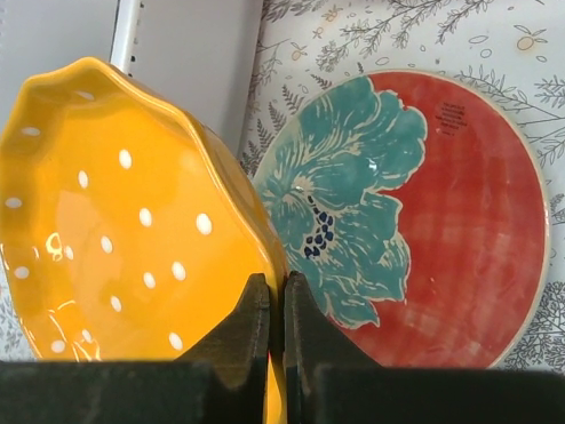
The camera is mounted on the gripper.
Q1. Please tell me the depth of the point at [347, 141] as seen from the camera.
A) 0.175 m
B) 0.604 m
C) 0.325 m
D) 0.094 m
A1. C) 0.325 m

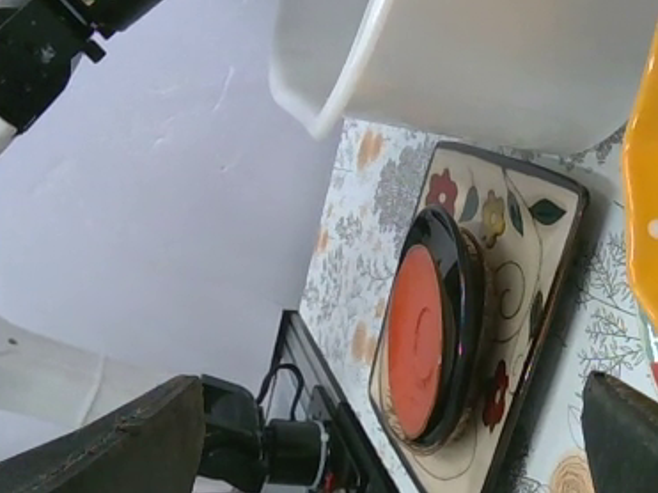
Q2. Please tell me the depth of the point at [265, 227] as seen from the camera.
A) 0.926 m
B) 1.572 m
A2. A) 0.926 m

